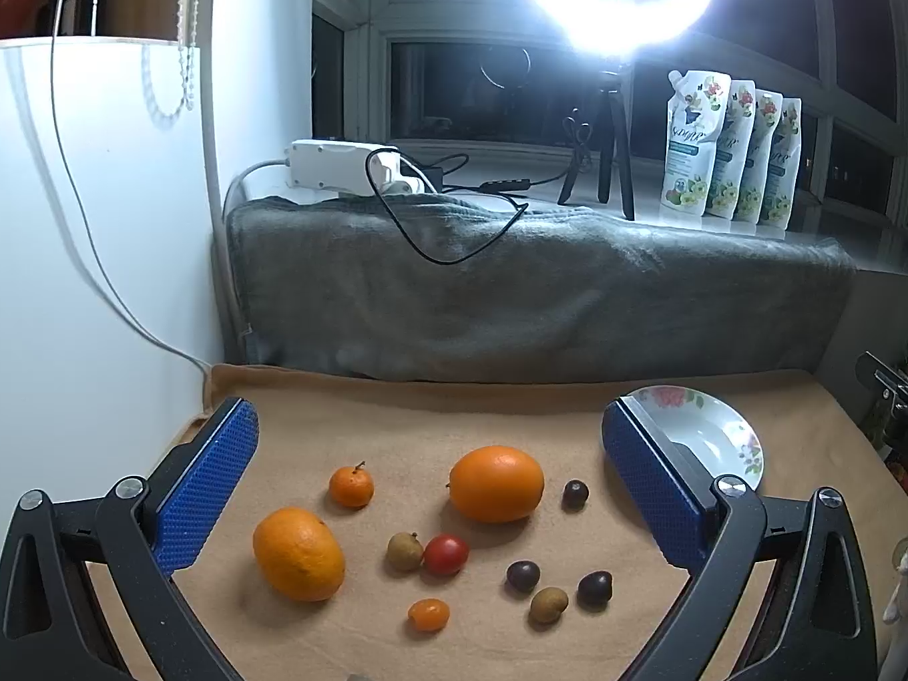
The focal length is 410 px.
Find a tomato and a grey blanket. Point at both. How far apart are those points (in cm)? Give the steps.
Tomato: at (447, 553), depth ≈ 24.5 cm
Grey blanket: at (581, 296), depth ≈ 38.2 cm
Difference in the image plane ≈ 22.2 cm
Depth difference = 38.2 - 24.5 = 13.7 cm
Distance = sqrt(difference in the image plane^2 + depth difference^2) = sqrt(22.2^2 + 13.7^2) = 26.1 cm
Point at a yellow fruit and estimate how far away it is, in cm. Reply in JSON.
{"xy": [296, 549], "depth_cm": 20.9}
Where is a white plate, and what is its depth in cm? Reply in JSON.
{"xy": [692, 416], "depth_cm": 36.5}
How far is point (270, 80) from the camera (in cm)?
47.9
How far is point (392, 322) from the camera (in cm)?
40.9
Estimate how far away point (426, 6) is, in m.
0.923
